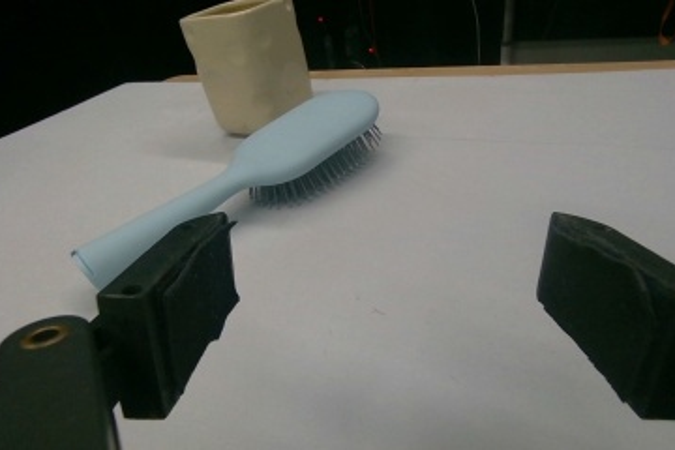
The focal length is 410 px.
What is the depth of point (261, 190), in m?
0.30
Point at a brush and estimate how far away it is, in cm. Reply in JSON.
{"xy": [306, 150], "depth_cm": 25.8}
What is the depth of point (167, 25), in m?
0.92
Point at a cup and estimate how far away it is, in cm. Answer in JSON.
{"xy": [242, 38], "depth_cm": 32.0}
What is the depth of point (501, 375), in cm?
15.3
